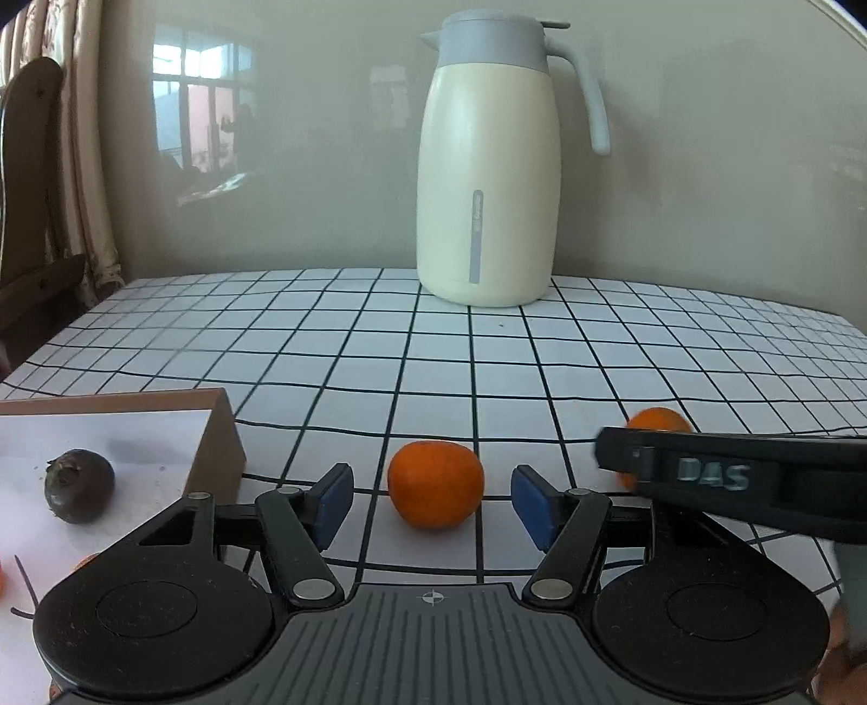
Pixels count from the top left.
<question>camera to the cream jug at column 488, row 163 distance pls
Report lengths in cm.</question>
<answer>29.3 centimetres</answer>
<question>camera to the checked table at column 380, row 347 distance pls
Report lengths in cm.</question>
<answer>29.7 centimetres</answer>
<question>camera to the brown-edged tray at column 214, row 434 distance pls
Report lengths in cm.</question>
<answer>15.1 centimetres</answer>
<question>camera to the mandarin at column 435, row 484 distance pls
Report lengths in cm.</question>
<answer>14.2 centimetres</answer>
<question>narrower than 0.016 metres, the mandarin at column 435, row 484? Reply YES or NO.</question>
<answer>NO</answer>
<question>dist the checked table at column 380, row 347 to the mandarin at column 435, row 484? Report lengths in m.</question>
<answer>0.171 metres</answer>
